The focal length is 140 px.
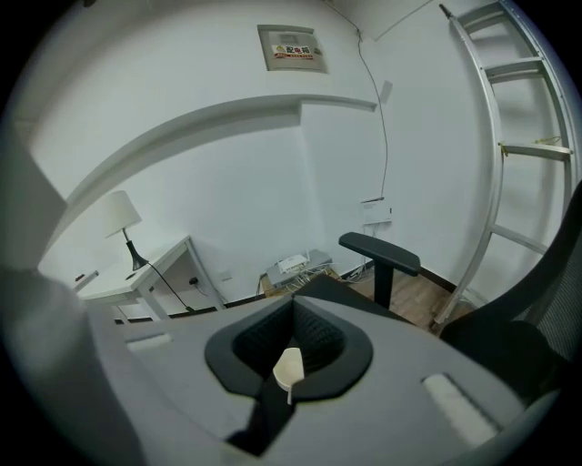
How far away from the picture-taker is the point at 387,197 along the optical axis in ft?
3.32

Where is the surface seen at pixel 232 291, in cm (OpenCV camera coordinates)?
(-50.8, 52.3, 102.8)

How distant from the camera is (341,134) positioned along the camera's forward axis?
2.749 feet

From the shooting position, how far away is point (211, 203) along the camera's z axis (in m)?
0.81

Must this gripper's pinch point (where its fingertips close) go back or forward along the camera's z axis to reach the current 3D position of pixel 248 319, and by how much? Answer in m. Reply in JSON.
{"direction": "back", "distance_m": 0.036}

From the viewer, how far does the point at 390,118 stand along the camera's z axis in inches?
29.16

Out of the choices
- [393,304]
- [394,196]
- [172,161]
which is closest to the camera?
[172,161]

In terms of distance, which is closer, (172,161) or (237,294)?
(172,161)

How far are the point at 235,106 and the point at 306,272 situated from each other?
110.2 centimetres

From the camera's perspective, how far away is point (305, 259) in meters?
0.90

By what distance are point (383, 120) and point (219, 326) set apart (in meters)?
1.41

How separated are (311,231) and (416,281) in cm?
102.2

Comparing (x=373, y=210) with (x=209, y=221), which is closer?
(x=209, y=221)

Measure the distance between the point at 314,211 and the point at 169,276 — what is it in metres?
1.26

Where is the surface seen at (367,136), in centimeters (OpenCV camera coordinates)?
(56.6, -69.9, 85.4)

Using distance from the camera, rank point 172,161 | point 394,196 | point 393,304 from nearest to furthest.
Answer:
point 172,161, point 393,304, point 394,196

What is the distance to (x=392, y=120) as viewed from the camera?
0.74 m

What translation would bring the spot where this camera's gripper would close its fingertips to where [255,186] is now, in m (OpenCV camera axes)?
(-0.244, -0.333, 0.752)

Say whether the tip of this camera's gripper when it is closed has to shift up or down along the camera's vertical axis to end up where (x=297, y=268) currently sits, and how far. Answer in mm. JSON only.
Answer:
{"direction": "down", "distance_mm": 201}

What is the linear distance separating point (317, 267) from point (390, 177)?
91.2 cm

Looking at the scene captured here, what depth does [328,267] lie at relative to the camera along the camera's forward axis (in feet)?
2.93

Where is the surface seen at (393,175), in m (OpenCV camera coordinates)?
(0.789, -0.424, 0.904)

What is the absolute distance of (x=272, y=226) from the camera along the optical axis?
3.153ft

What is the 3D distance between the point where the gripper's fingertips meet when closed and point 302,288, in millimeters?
424

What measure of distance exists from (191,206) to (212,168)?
0.28 m

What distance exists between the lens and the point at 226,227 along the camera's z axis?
88.3 cm

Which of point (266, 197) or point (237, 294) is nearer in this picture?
point (266, 197)
